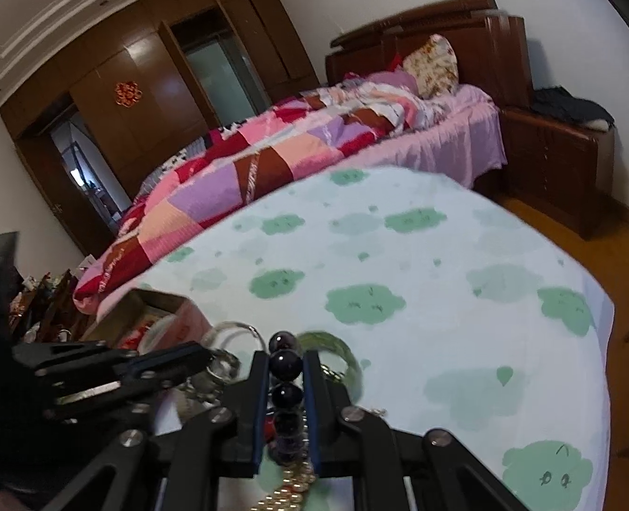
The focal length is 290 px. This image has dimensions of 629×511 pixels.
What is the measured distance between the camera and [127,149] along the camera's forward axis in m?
2.625

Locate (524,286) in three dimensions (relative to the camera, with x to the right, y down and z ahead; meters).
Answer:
(0.169, 0.019, 0.185)

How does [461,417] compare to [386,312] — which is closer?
[461,417]

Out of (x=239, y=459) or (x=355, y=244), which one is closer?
(x=239, y=459)

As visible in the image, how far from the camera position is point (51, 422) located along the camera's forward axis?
6.8cm

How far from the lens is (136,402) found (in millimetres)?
108

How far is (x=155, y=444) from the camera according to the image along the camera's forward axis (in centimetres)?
5.8

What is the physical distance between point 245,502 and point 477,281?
0.239 m

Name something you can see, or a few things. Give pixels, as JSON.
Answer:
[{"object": "dark purple bead bracelet", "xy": [285, 362]}]

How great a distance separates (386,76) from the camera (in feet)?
4.250

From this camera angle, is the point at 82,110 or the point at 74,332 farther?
the point at 82,110

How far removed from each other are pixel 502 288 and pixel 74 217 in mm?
4050

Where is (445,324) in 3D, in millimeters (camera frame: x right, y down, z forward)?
(99, 49, 195)

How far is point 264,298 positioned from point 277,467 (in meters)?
0.177

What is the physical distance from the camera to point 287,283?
0.995ft

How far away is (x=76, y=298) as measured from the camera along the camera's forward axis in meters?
0.793

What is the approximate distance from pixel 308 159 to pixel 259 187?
0.654 ft

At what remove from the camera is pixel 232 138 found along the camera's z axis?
1171mm
